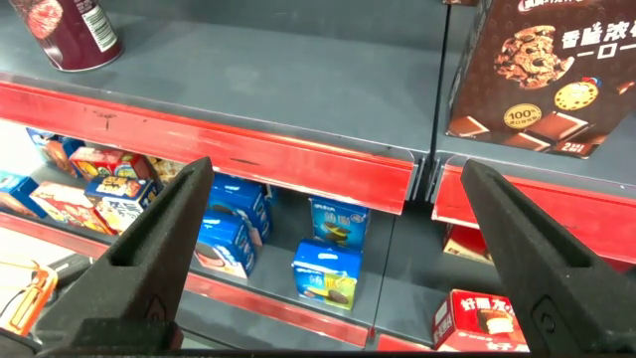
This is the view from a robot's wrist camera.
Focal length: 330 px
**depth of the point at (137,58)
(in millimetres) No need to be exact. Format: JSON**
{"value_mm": 327}

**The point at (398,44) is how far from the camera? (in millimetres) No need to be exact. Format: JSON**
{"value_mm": 323}

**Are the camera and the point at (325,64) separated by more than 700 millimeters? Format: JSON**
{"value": false}

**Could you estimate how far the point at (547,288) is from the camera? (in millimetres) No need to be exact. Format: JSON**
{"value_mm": 77}

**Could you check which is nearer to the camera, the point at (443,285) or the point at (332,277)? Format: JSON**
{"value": "point at (332,277)"}

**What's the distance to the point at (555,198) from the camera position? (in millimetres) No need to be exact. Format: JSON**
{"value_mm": 204}

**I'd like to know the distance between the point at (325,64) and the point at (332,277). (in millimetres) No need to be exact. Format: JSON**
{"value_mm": 311}

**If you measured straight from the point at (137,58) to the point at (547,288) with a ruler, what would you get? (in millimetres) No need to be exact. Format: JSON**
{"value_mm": 376}

